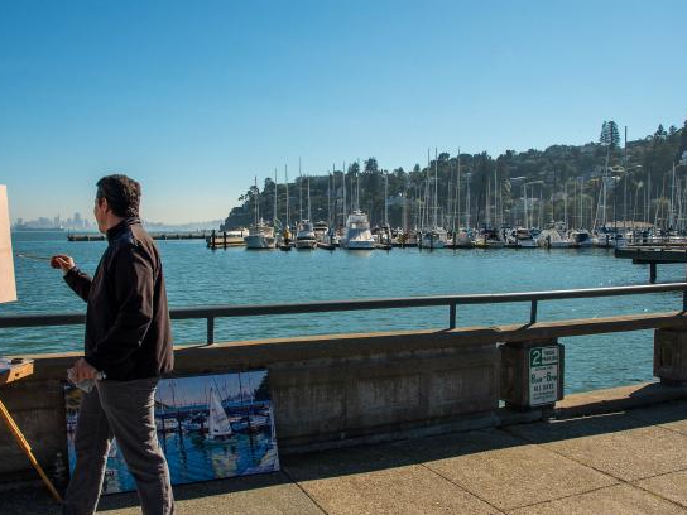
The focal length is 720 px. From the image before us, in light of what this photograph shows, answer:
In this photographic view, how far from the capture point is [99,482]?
172 inches

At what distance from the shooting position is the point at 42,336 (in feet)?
95.3

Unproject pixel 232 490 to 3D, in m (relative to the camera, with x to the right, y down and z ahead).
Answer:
(-0.81, 1.70, 5.23)

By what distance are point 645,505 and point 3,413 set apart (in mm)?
4400

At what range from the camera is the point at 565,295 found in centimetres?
734

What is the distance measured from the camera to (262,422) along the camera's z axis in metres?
5.72

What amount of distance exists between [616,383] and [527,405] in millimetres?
13045

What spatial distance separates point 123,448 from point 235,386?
1.57 meters

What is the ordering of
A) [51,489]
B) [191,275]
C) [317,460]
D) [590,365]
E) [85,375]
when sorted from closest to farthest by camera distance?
[85,375] < [51,489] < [317,460] < [590,365] < [191,275]

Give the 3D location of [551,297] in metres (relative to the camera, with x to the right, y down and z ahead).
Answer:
(2.05, 0.40, 7.18)

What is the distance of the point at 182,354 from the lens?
551 centimetres

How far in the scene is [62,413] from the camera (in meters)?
5.25

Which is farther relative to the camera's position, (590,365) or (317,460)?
(590,365)

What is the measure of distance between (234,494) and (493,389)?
2.94 metres

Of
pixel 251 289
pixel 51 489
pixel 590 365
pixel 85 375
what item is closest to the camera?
pixel 85 375

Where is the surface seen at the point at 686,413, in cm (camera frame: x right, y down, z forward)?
(365, 166, 774)

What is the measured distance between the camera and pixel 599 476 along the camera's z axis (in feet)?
18.7

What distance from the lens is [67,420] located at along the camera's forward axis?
5.15m

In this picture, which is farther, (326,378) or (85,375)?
(326,378)

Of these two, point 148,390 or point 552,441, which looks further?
point 552,441

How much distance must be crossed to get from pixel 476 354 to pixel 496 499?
1938 millimetres

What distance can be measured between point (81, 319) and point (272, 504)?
1.92 meters

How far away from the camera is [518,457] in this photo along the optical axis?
614 cm
